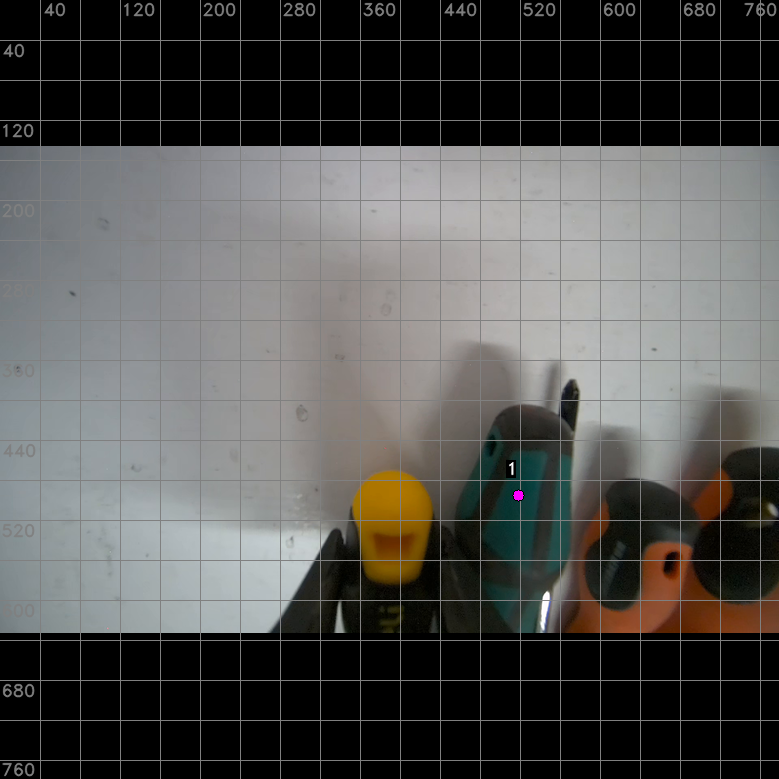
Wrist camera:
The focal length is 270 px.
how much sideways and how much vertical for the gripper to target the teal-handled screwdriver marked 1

Right: 3.5 cm, up: 3.0 cm.

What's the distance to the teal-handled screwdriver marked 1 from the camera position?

7.4 cm.

